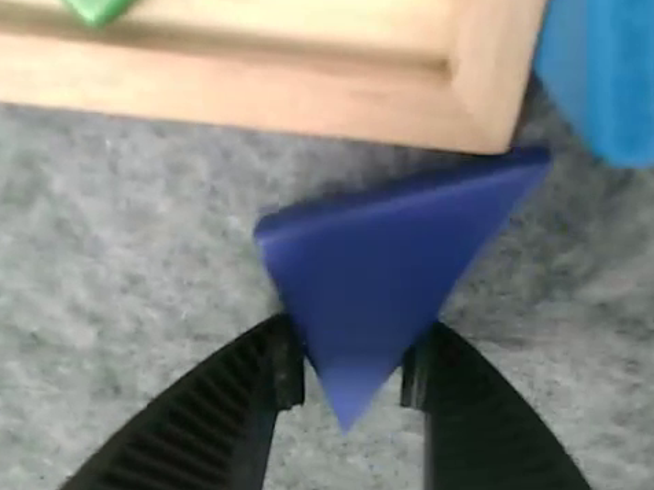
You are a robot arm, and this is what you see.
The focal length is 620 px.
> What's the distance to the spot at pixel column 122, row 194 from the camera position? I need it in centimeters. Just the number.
10.6
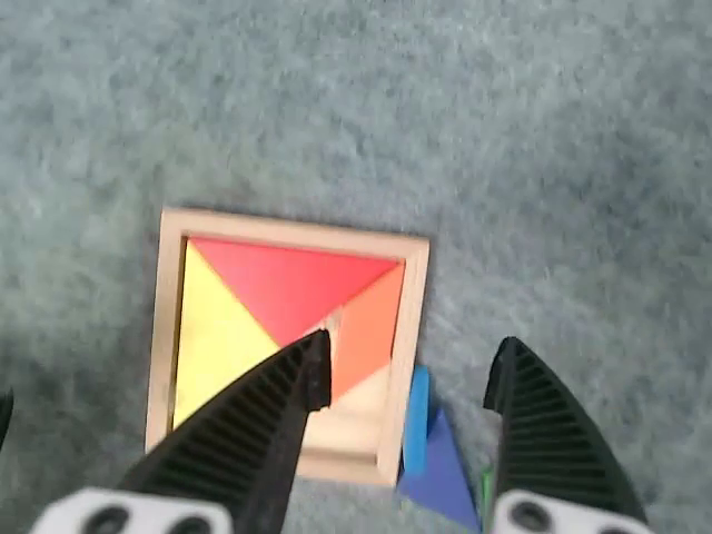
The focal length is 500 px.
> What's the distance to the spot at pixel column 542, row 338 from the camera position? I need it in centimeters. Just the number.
23.7
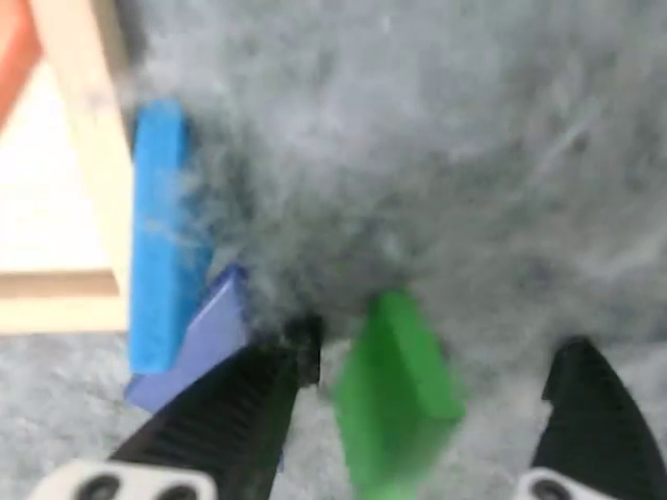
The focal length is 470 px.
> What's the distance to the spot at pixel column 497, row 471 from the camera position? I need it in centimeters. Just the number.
13.8
